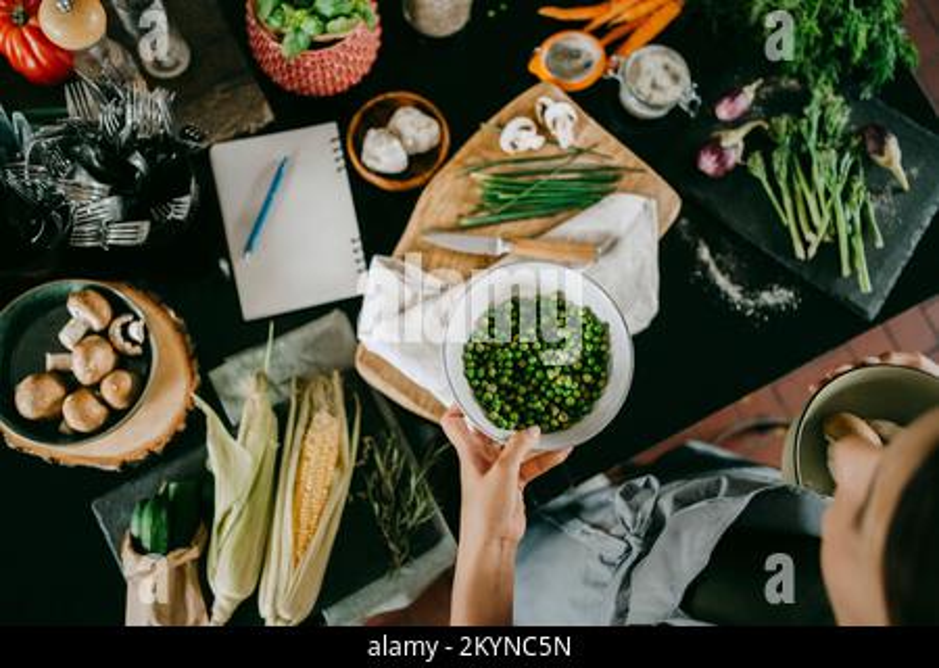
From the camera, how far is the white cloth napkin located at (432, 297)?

1.27 m

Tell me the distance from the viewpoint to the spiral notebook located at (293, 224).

1.29 m

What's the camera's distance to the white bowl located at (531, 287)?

1.22 m

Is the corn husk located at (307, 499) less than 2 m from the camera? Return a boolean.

true

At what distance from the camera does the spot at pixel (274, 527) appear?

1.22 m

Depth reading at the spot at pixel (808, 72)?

1.34 m

